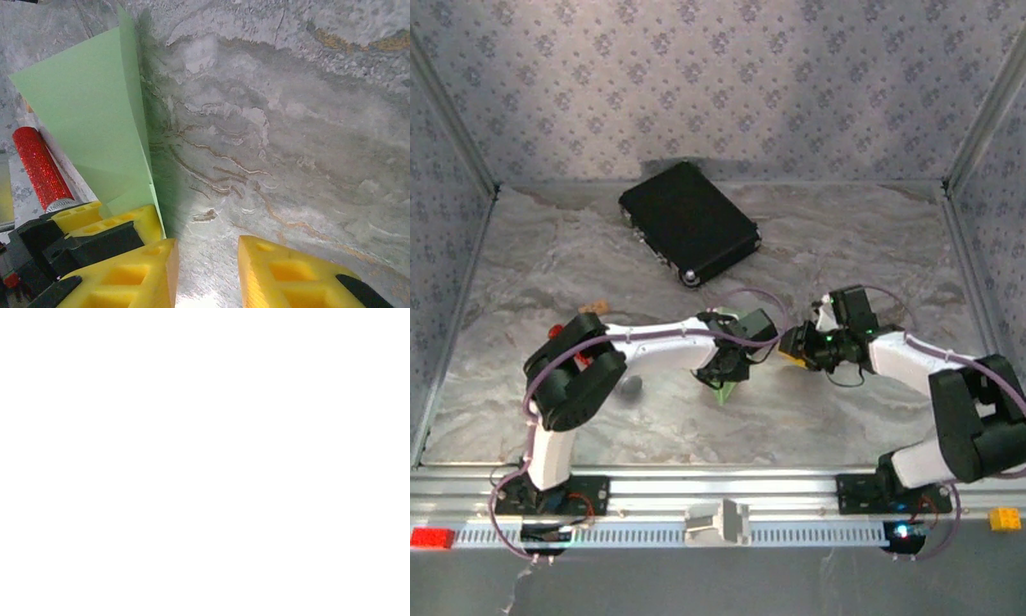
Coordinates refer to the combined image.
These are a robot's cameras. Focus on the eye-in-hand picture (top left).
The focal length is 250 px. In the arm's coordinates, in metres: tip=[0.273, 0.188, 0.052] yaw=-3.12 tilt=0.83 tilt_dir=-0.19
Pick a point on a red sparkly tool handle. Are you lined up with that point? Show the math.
Red sparkly tool handle: at (39, 167)
Spot straight below the gripper: (267, 212)
Error right in the image ≈ -0.369 m
Error up in the image ≈ -0.057 m (measured in the arm's xy plane; from this camera angle, the point appears above the landing spot)
Image right, in the arm's axes = (cos(yaw), sin(yaw)) = (cos(-3.12), sin(-3.12)) = (-1.000, -0.022)
Image up, in the arm's axes = (-sin(yaw), cos(yaw)) = (0.022, -1.000)
Move = error right × image right + error up × image up = -0.369 × (-1.000, -0.022) + (-0.057) × (0.022, -1.000) = (0.368, 0.065) m
Target = tip + move = (0.273, 0.188) + (0.368, 0.065) = (0.641, 0.253) m
Distance to move = √(0.368² + 0.065²) = 0.374 m
Lined up (within 0.02 m)? 0.374 ≥ 0.02, so no
